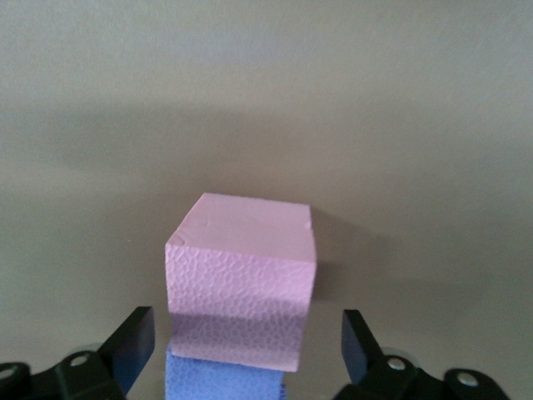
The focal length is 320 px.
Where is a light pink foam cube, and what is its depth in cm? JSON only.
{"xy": [241, 279], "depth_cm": 12.3}
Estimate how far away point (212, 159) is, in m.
0.17
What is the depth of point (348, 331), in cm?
13.8
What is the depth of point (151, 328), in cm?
14.8
